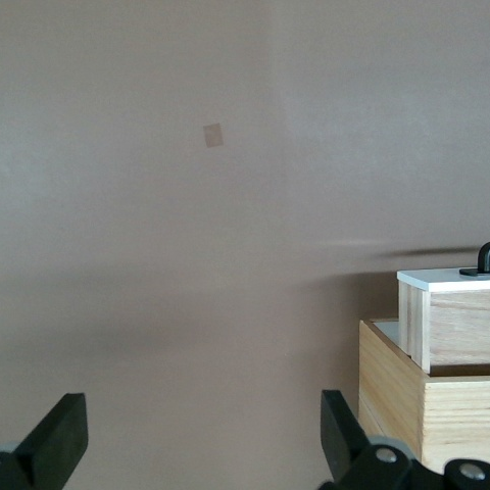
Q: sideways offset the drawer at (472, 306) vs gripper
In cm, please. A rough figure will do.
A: right by 25 cm
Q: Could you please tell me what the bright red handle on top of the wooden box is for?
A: The handle is actually black.
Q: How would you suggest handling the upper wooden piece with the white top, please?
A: Please grip it gently by the fitting on top and move it slowly so it doesn't scrape the wooden piece below.
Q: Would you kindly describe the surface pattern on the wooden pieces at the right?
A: They show a light, natural wood grain with fine streaks.
